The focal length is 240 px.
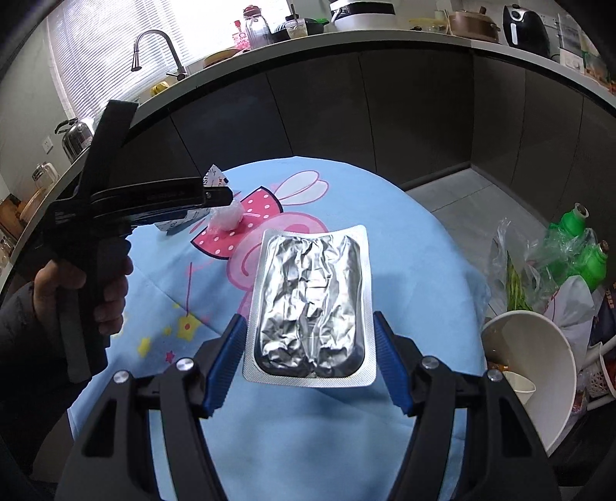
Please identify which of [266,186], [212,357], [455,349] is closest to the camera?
[212,357]

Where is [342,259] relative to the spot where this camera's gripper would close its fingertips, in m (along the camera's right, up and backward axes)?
(0.018, 0.035, -0.003)

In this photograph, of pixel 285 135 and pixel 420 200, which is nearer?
pixel 285 135

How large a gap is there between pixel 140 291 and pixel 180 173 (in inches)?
24.30

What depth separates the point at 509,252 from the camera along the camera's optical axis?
1.915 feet

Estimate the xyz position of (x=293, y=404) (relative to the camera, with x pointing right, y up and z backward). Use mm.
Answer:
(-10, -97, -134)

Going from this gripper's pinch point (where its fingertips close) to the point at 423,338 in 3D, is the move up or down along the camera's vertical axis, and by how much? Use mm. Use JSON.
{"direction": "down", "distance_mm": 19}

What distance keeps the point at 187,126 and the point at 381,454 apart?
2.844 ft

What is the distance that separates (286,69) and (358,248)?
0.758 m

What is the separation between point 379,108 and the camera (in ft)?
2.524

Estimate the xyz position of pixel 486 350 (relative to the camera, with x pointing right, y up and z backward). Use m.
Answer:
(0.282, -0.149, -0.277)

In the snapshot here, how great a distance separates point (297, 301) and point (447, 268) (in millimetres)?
128

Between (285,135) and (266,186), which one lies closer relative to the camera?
(266,186)

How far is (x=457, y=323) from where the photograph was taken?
0.452 feet

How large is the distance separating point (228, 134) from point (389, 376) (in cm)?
81.5

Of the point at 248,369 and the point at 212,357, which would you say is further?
the point at 248,369

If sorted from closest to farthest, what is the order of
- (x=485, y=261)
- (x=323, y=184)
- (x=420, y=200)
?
(x=323, y=184)
(x=485, y=261)
(x=420, y=200)

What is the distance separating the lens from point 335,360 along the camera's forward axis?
10.2 cm

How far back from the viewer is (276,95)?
0.643 metres

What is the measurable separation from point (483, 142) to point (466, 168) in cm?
23.0

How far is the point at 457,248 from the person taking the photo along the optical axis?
7.32 inches

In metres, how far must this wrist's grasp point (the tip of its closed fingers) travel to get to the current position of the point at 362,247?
0.052

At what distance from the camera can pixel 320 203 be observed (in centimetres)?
26.3

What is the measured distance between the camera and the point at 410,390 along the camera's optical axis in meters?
0.063

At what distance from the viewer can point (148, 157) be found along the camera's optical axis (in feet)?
2.046

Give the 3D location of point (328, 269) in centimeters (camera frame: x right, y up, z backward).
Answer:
(1.0, -0.7, -13.0)

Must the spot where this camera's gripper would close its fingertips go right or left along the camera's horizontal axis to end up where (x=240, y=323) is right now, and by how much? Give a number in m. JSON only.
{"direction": "left", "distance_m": 0.033}
